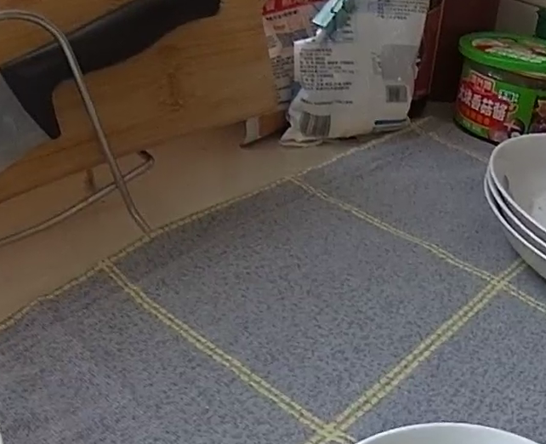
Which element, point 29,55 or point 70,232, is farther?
point 70,232

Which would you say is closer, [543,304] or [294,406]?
[294,406]

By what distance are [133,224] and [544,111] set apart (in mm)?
332

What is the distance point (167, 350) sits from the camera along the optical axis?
0.29 meters

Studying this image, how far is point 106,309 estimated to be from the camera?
1.026 feet

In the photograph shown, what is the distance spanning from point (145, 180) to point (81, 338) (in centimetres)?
15.7

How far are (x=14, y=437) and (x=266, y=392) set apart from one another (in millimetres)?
111

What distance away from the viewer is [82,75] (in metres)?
0.32

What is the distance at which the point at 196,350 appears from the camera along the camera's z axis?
28.8 cm

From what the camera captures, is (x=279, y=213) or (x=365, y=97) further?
(x=365, y=97)

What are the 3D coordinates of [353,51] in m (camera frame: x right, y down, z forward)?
(0.057, -0.129, 0.463)

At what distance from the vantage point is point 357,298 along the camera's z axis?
325 mm

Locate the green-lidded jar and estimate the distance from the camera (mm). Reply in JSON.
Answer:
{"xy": [514, 88], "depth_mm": 478}

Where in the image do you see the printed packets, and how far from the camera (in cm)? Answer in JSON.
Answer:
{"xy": [344, 42], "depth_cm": 45.9}

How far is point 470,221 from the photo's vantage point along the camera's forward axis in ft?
1.30

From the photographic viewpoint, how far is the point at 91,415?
0.824 ft

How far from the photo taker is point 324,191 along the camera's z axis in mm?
417

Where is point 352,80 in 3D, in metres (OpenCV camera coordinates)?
(0.057, -0.107, 0.467)

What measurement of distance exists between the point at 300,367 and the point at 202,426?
0.06 m
